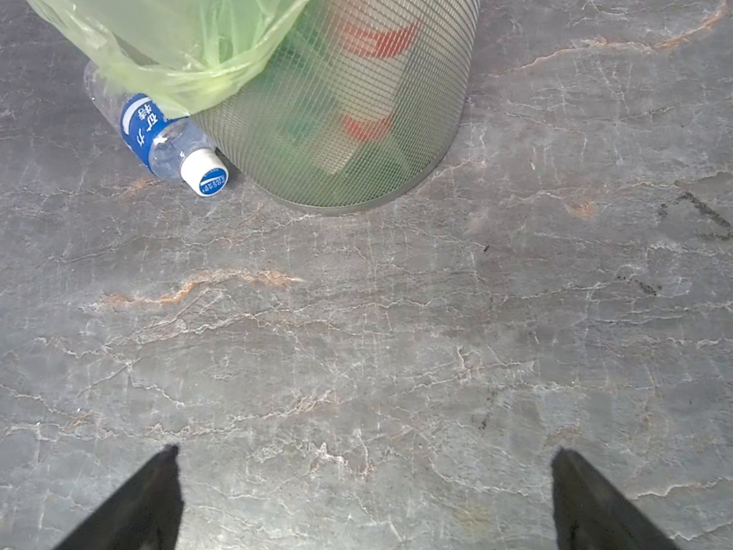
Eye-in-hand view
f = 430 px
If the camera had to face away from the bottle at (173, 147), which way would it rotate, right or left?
right
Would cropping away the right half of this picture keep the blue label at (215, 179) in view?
yes
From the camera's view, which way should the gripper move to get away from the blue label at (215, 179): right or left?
right
